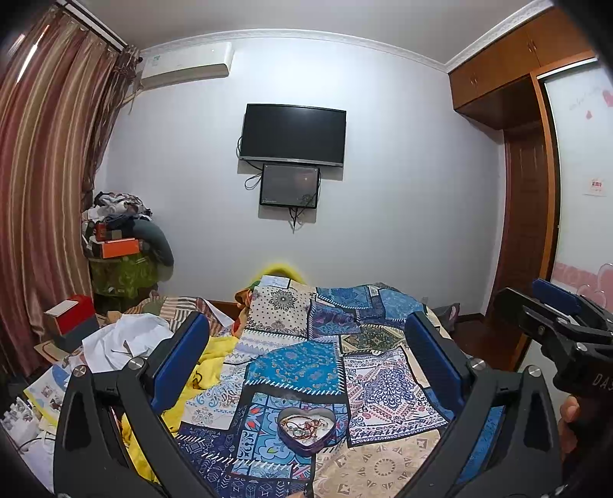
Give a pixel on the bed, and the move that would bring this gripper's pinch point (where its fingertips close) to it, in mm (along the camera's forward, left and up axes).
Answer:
[387,387], offset (264, -163, -249)

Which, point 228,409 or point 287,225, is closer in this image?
point 228,409

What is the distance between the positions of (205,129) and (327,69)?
1.085 meters

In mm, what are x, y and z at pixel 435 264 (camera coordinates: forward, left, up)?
(1830, -1115, -154)

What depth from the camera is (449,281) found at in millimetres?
1875

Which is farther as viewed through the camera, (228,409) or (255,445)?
(228,409)

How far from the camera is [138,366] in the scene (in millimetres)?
64

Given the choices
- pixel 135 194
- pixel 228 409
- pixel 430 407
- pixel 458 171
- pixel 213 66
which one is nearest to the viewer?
pixel 430 407

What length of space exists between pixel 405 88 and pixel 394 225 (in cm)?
122.0

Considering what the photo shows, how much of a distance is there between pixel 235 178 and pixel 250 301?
1.070 metres

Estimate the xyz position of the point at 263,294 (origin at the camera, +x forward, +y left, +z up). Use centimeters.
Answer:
(87.3, 16.5, -18.1)

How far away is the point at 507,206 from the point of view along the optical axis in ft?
5.500

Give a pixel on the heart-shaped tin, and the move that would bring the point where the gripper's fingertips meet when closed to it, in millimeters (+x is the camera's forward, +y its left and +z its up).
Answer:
[305,428], offset (177, 2, -267)

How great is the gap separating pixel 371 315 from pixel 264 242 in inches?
40.09

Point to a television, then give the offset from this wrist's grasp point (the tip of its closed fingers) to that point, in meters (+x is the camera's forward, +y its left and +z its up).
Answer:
[293,134], offset (1.393, 0.094, 0.825)

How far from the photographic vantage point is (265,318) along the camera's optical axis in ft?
2.649

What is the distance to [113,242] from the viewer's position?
1108 millimetres

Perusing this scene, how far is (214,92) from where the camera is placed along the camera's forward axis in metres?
1.479

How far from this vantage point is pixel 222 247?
5.536 ft

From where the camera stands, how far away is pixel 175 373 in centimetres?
7.6
